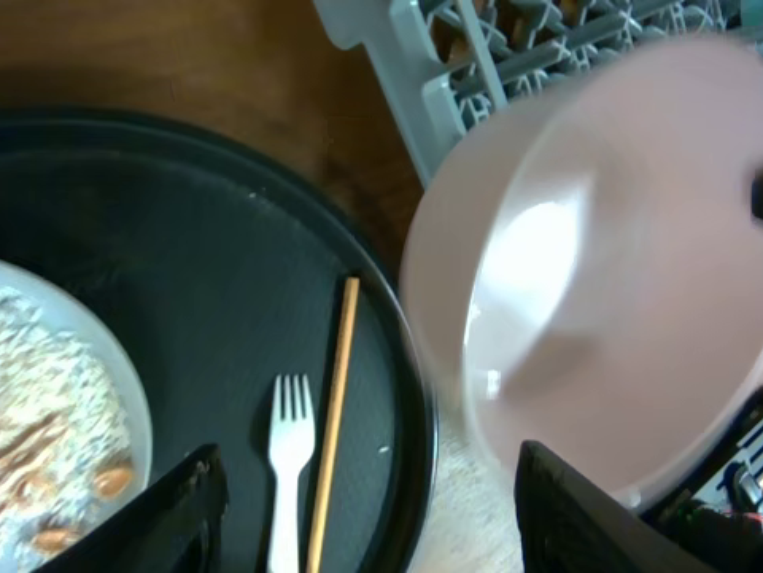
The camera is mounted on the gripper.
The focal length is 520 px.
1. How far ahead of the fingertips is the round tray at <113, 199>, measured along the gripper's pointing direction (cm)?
17.4
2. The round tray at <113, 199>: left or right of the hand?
left
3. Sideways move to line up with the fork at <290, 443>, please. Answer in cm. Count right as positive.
-4.7
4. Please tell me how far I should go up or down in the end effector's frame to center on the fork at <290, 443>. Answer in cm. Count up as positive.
-13.4
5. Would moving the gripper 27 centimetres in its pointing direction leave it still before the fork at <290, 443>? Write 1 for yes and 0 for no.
0
